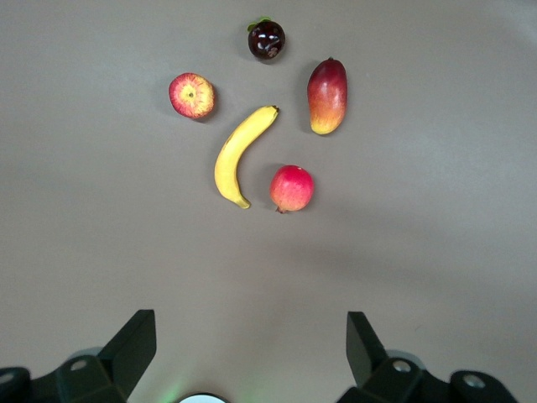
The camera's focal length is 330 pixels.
Suppose the image is mirrored top-to-bottom; is the red fruit at pixel <291, 185> then positioned lower in it than the banana?
No.
Trimming the picture strip by strip from its bottom, does the banana survive longer than the red fruit at pixel <291, 185>?
Yes.
